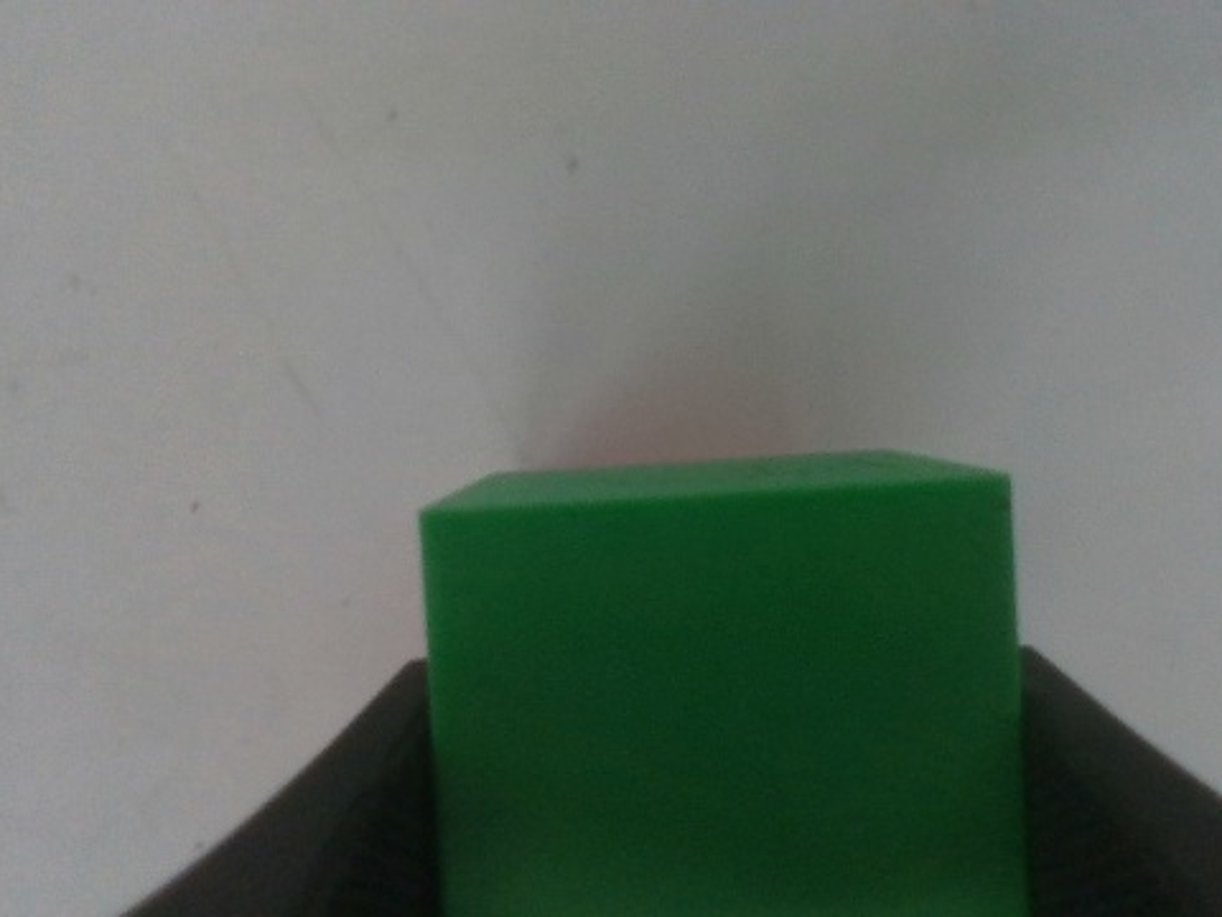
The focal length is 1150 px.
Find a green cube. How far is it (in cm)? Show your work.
Position in the image: (724, 673)
Endpoints: (432, 701), (1017, 680)
Span in pixels = sqrt((1017 - 432)**2 + (701 - 680)**2) = 585 px
True span ~ 5.4 cm
Distance from the camera = focal length * true span / span in pixels = 1150 * 5.4 / 585 = 10.6 cm
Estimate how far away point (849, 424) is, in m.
0.199
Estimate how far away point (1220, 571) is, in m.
0.202
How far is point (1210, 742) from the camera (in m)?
0.203
